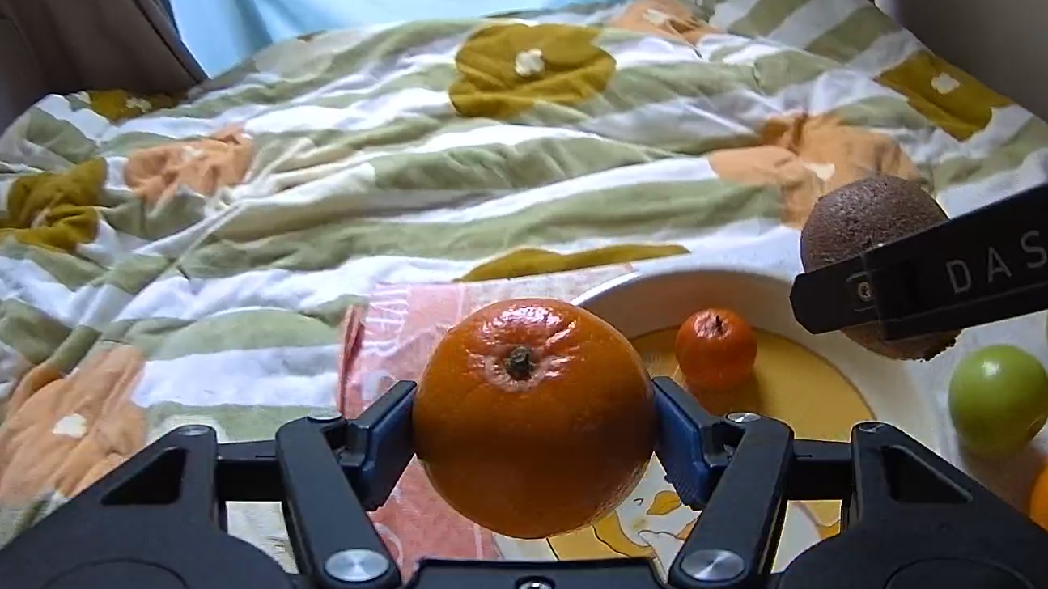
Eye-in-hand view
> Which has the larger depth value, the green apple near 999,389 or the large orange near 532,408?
green apple
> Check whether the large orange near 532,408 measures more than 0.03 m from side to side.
yes
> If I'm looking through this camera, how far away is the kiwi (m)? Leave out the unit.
0.156
